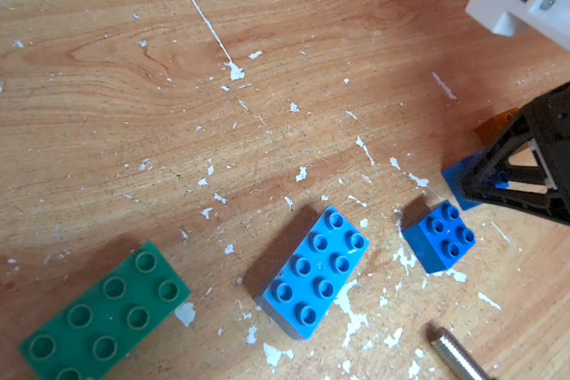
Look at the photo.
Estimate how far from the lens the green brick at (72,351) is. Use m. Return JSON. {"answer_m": 0.158}
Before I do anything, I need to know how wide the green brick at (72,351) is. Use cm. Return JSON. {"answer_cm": 3.1}
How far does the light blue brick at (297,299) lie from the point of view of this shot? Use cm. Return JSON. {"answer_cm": 19.5}
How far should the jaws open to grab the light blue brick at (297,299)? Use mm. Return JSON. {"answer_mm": 30}
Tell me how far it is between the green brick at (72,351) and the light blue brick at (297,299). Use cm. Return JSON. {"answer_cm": 10.1}
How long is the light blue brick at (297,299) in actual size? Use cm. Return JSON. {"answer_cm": 6.5}
